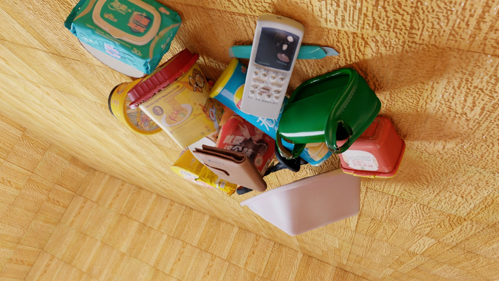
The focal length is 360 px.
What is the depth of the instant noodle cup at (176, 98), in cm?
57.7
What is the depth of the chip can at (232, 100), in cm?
57.3
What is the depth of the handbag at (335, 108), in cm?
48.3
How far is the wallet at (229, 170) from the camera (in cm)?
65.8
